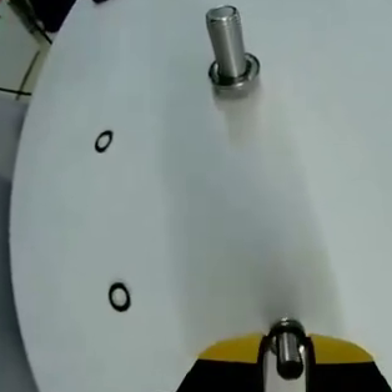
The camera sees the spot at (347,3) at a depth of 7 inches.
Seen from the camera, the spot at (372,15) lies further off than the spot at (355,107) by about 1 inch.
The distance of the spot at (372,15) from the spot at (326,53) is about 4 inches.
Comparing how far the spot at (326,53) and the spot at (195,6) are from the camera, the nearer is the spot at (326,53).
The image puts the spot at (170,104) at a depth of 8 inches.
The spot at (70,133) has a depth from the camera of 9 inches.
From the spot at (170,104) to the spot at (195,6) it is 6 inches.
